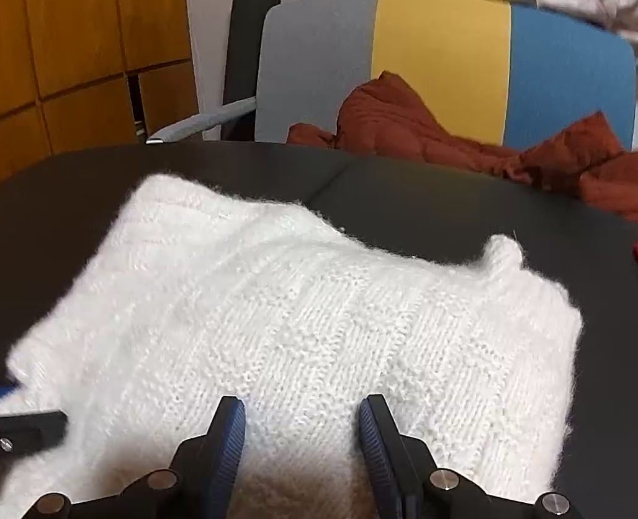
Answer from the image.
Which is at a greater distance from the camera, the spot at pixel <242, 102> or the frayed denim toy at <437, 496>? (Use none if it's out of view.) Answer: none
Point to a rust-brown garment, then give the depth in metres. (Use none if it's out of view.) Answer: <393, 120>, 0.759 m
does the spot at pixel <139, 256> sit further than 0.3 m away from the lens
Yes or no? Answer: No.
